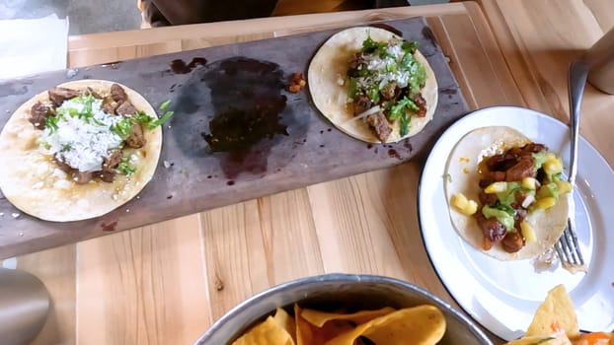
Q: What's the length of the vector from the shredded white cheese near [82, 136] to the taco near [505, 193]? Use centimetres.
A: 33.9
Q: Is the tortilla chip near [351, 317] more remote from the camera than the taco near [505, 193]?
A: no
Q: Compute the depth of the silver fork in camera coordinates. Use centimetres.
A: 62.1
